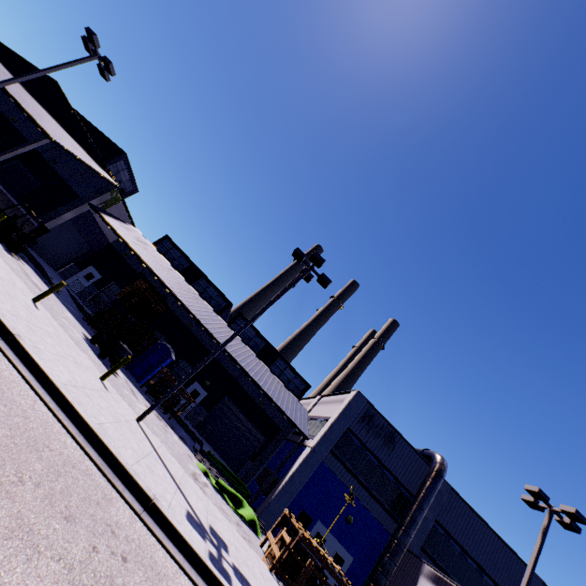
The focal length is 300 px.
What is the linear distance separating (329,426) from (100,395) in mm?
14718

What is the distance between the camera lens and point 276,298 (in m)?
13.9

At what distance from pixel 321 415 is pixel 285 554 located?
13235 mm

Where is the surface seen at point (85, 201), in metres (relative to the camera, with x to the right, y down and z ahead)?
(-15.84, -6.92, 22.83)

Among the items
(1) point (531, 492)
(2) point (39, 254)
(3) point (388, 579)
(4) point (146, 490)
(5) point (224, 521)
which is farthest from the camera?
(2) point (39, 254)

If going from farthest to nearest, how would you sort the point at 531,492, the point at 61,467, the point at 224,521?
1. the point at 531,492
2. the point at 224,521
3. the point at 61,467

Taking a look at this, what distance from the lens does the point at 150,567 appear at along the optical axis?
16.6 ft

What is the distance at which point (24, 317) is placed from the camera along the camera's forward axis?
28.9 feet

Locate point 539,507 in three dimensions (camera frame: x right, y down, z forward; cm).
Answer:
(1151, 1006, 1399)

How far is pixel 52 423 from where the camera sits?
6.02m

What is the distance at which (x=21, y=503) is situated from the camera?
375 cm

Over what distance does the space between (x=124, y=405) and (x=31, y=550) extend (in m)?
8.38

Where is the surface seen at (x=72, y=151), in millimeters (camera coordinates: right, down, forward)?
(-14470, -9263, 19630)

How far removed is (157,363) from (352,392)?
1388cm

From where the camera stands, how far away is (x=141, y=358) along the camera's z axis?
20438mm

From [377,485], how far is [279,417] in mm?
9712

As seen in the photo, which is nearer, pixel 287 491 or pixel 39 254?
pixel 287 491

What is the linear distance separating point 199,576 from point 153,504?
1731mm

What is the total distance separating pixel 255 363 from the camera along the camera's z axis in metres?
25.1

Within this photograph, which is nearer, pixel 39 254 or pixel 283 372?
pixel 39 254

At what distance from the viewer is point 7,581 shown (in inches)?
112

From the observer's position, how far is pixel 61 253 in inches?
991

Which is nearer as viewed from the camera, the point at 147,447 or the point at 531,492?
the point at 147,447
